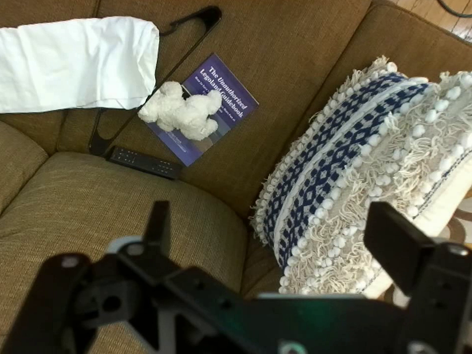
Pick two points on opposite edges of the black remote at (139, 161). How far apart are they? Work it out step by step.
Actual size ≈ 17.9 cm
Edge pixels: (111, 153), (179, 172)
Size in pixels = √((179 − 111)² + (172 − 153)²) = 71 px
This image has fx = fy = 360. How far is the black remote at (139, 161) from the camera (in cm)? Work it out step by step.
Depth = focal length × actual size / size in pixels = 360 × 17.9 / 71 = 90.8 cm
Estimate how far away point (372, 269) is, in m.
0.498
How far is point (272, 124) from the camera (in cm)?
86.2
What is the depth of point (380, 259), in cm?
14.7
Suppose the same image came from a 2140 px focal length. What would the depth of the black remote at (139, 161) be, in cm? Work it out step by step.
Depth = focal length × actual size / size in pixels = 2140 × 17.9 / 71 = 539.5 cm
